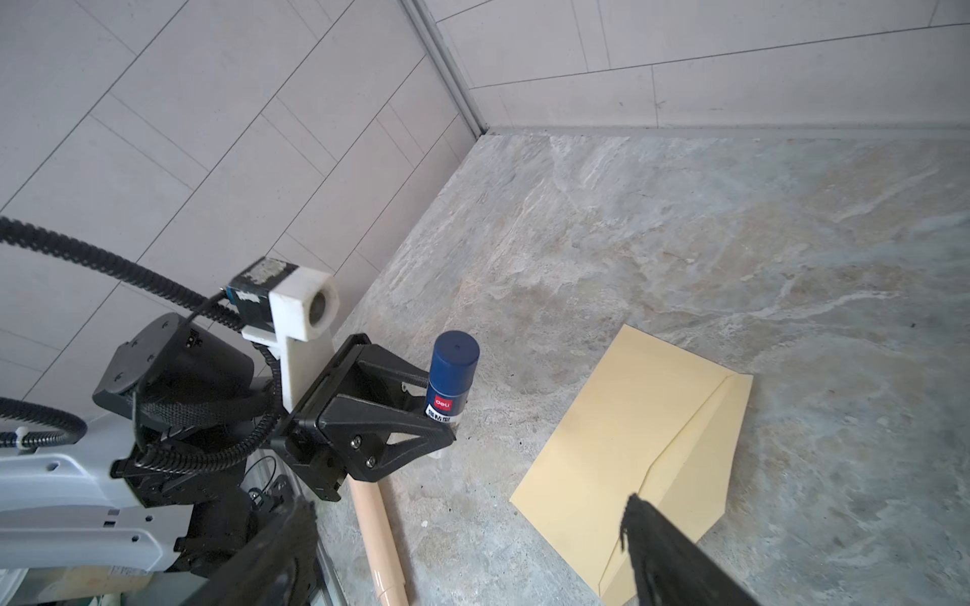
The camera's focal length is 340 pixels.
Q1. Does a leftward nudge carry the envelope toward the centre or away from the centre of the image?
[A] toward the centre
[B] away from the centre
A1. [A] toward the centre

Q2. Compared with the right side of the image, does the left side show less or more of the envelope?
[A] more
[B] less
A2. [B] less

